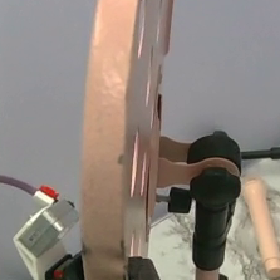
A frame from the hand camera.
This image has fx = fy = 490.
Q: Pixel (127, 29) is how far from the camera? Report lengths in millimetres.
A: Estimated at 77 mm.
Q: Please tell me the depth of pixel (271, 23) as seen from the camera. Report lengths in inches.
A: 39.0 in from the camera.
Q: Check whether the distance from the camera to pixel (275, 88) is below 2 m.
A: yes
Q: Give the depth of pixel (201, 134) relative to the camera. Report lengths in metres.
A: I'd estimate 1.020 m.
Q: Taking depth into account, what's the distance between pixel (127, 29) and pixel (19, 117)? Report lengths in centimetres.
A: Roughly 82.4 cm.
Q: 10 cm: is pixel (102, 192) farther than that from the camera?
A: no
